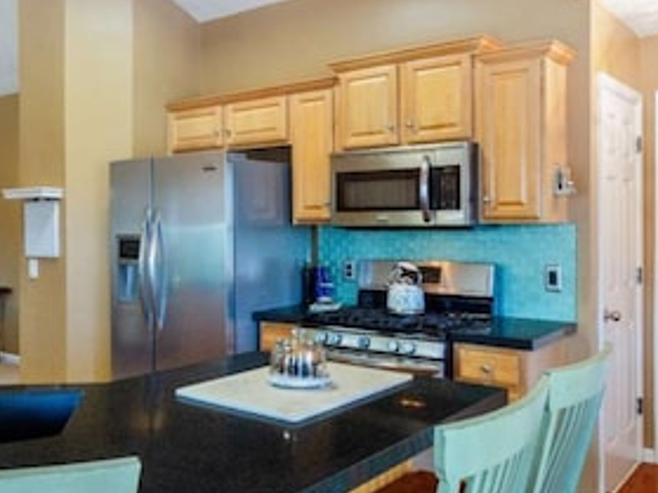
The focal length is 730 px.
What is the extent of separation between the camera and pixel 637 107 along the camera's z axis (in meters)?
4.28

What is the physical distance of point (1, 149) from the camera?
719cm

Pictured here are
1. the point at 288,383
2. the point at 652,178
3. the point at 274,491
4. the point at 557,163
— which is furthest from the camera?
the point at 652,178

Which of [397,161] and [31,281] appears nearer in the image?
[397,161]

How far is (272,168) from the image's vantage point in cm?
413

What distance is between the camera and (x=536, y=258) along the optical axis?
12.4 ft

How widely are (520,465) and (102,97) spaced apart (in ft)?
12.6

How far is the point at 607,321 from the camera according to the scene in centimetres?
379

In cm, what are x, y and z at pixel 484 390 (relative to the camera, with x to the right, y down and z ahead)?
(38, 36, 192)

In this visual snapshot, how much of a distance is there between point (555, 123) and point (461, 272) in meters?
0.87

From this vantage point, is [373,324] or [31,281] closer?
[373,324]

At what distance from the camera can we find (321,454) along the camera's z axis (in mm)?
1321

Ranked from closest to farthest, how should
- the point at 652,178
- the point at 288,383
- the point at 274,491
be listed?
the point at 274,491, the point at 288,383, the point at 652,178

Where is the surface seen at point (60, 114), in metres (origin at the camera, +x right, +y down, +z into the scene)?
(-1.68, -0.83, 4.37)

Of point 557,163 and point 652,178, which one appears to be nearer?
point 557,163

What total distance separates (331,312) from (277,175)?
0.84 metres

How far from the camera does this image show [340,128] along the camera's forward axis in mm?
3924

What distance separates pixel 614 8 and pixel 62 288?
3.42 m

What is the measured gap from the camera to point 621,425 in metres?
4.04

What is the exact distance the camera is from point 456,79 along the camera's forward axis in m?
3.58

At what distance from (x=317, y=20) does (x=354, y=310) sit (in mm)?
1782

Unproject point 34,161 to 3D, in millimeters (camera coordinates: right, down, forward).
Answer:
(-1929, -554, 4550)

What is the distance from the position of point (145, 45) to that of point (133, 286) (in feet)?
5.24
